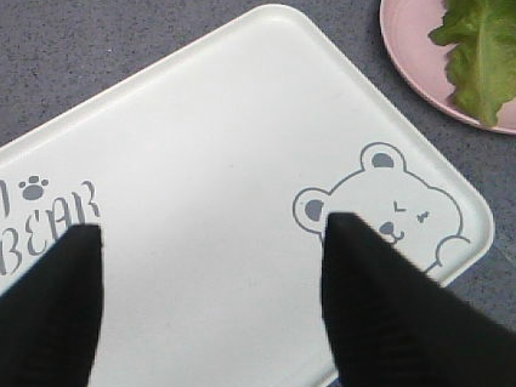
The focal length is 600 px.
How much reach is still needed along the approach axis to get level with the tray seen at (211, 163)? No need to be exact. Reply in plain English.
Projected onto the approach axis, the distance from the fingertips to the tray seen at (211, 163) comes to 31 centimeters.

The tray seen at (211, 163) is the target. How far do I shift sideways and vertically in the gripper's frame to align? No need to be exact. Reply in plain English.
The alignment correction needed for the tray seen at (211, 163) in gripper coordinates is 1 centimeter right and 13 centimeters down.

